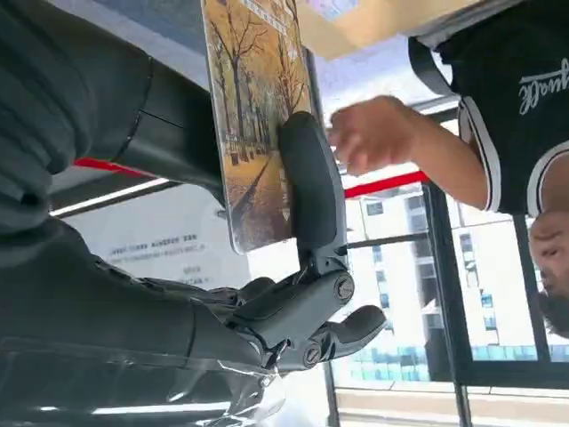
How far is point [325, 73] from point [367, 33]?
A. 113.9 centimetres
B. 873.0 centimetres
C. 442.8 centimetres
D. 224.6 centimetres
D. 224.6 centimetres
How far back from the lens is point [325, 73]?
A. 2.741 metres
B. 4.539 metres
A. 2.741 metres
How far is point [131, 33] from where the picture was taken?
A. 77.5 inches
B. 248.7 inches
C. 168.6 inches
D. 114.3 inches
A. 77.5 inches
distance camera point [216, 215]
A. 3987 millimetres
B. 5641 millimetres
A. 3987 millimetres
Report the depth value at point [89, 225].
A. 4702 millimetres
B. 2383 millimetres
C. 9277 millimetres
A. 4702 millimetres
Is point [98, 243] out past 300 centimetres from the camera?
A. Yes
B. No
A. Yes
